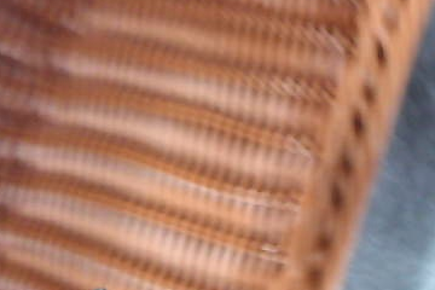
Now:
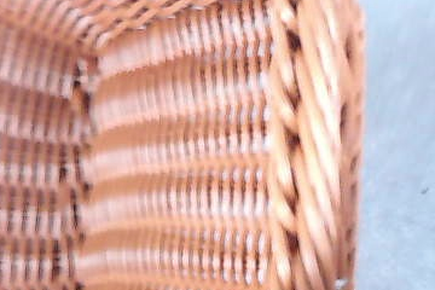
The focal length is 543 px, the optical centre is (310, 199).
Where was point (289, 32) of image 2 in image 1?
moved
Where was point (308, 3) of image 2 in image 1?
moved
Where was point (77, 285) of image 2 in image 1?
out of view
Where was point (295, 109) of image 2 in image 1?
moved
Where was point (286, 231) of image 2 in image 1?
moved
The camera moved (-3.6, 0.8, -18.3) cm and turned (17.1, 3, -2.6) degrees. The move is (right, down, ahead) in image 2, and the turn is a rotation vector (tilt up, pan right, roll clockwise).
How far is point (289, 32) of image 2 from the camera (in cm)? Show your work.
In image 1: it moved, so can't triangulate
Depth by eye ≈ 11.7 cm
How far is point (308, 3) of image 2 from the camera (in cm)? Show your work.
In image 1: it moved, so can't triangulate
Depth by eye ≈ 11.5 cm
